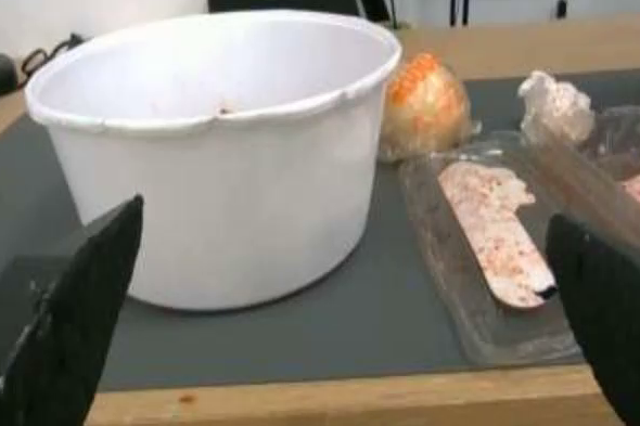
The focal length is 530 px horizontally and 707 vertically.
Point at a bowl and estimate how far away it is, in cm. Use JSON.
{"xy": [257, 80], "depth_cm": 42.1}
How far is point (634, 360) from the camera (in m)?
0.094
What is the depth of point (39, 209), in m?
0.403
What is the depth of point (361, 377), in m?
0.253
